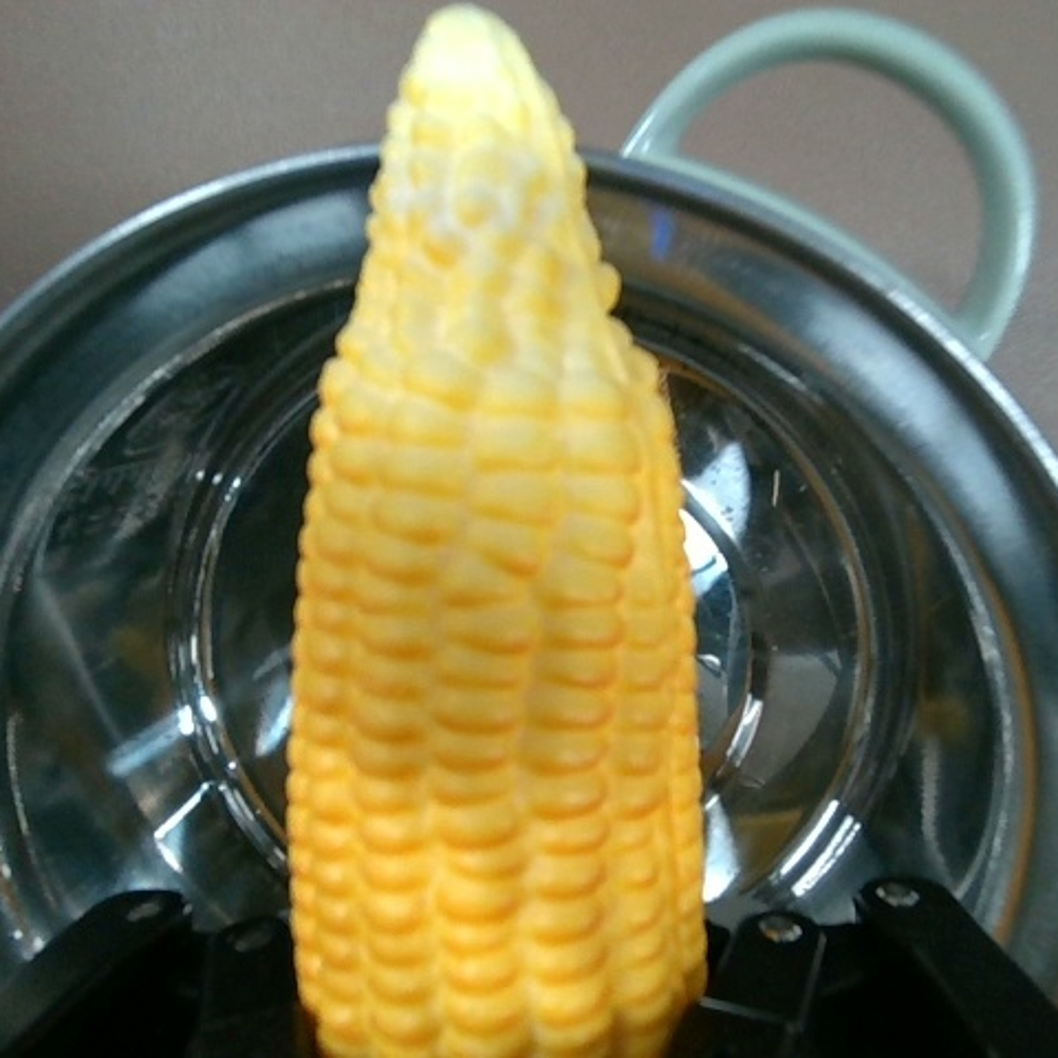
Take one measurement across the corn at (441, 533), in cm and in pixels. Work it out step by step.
True span ≈ 4.4 cm
Edge pixels: (304, 537), (680, 527)
Span in pixels = sqrt((680 - 304)^2 + (537 - 527)^2) = 376 px
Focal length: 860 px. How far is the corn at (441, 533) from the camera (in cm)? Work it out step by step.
Distance = focal length * true span / span in pixels = 860 * 4.4 / 376 = 10.1 cm
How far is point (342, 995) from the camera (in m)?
0.093
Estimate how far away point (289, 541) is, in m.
0.206
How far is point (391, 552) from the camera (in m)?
0.093
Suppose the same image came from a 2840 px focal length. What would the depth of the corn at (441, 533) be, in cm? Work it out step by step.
Distance = focal length * true span / span in pixels = 2840 * 4.4 / 376 = 33.2 cm
